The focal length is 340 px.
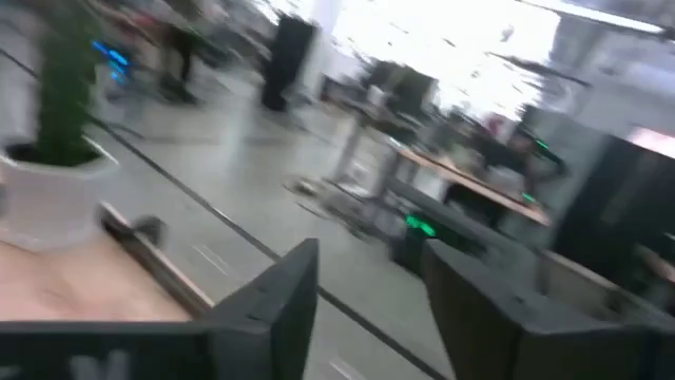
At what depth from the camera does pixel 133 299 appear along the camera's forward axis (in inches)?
19.10

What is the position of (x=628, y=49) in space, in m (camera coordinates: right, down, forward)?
(2.949, -1.454, 3.464)

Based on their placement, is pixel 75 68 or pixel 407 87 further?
pixel 407 87

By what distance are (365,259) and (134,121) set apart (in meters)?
2.475

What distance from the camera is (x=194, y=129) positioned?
12.820ft

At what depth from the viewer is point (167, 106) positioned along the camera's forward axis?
167.09 inches

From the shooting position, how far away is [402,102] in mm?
3417

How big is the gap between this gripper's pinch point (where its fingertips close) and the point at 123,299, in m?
0.503

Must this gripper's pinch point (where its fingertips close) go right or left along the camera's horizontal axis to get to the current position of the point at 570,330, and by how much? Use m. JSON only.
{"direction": "right", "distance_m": 0.023}

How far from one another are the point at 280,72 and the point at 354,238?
3.007 meters

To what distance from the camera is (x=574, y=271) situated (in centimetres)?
350.8

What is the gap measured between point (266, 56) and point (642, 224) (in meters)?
4.718

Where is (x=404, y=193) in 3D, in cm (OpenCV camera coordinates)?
(57.8, 1.6, 302.3)

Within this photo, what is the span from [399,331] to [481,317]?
84.81 inches

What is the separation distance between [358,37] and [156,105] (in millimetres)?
2754

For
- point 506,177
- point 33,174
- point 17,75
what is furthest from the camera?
point 17,75

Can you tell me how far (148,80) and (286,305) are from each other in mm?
5011

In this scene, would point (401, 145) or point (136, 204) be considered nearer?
point (136, 204)

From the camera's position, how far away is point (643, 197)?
3000mm

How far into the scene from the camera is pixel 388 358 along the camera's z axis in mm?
1819

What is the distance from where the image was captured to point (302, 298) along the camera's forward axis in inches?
3.12

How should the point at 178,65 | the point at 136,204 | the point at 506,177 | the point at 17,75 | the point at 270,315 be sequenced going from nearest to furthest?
1. the point at 270,315
2. the point at 136,204
3. the point at 506,177
4. the point at 17,75
5. the point at 178,65

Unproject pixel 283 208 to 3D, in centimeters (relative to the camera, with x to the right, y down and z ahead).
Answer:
(-48.0, 14.4, 297.3)

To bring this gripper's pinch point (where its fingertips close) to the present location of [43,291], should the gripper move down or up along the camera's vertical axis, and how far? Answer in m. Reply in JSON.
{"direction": "down", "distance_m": 0.112}

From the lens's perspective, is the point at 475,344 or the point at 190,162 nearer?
the point at 475,344

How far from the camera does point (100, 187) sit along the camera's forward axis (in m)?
0.515

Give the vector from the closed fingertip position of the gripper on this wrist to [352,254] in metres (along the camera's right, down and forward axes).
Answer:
(0.100, 0.477, 2.591)
